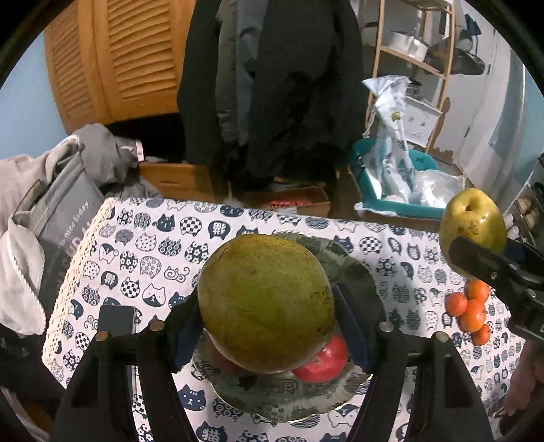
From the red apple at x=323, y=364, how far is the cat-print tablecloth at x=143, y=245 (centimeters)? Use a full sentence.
From the red apple at x=323, y=364 to the cat-print tablecloth at x=143, y=245 it is 33.1 centimeters.
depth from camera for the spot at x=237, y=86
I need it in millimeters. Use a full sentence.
The spot at x=237, y=86 lies at roughly 367 millimeters from the camera.
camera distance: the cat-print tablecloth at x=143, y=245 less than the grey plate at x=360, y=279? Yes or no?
No
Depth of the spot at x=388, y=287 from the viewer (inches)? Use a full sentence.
The camera sees the spot at x=388, y=287 at a depth of 10.6 inches.
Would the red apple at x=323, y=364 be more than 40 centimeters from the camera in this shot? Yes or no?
No
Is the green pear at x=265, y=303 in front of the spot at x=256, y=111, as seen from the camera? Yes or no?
Yes
